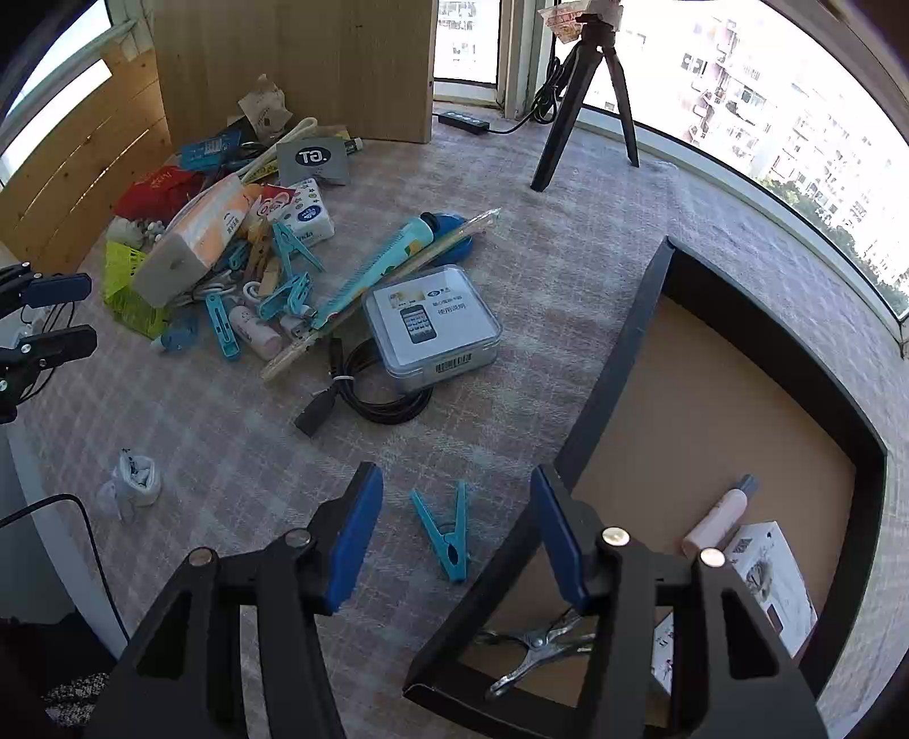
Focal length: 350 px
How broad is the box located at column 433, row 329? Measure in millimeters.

66mm.

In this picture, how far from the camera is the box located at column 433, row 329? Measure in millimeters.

193mm.

